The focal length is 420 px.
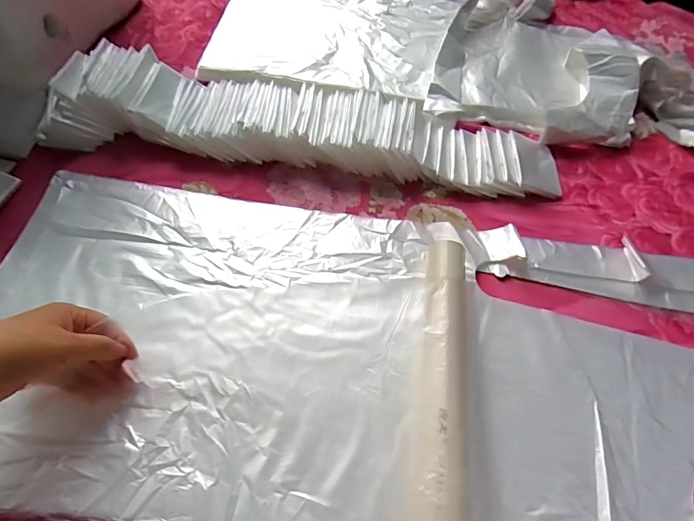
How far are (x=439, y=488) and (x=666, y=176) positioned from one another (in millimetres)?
499

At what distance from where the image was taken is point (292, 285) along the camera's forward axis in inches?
16.49

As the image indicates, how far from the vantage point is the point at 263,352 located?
379 mm

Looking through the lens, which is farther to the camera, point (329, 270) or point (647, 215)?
point (647, 215)

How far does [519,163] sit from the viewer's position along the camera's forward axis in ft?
1.643

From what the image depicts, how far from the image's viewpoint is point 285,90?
0.505 metres

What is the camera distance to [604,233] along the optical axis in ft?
1.585

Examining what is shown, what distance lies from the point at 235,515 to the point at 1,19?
52.3 cm

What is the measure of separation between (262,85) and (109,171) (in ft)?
0.666

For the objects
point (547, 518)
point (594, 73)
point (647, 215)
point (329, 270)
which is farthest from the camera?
point (594, 73)

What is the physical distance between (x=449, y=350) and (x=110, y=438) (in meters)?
0.290

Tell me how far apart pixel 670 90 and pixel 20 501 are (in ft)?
2.794

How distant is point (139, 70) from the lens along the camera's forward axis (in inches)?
19.20

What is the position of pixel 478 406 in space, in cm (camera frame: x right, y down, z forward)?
(11.3, 12.5, 35.6)

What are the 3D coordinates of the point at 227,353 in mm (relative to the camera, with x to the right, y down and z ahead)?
(-108, 84, 378)

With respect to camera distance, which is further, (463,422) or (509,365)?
(509,365)

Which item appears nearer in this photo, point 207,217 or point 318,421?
point 318,421

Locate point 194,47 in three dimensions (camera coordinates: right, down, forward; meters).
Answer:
(-0.214, -0.298, 0.591)

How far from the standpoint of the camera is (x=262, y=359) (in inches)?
14.79

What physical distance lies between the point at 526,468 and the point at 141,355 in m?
0.342

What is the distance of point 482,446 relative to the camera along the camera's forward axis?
1.112 feet

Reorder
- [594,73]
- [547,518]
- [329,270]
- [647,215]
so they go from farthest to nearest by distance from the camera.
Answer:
[594,73] → [647,215] → [329,270] → [547,518]

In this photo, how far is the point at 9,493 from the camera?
308 millimetres
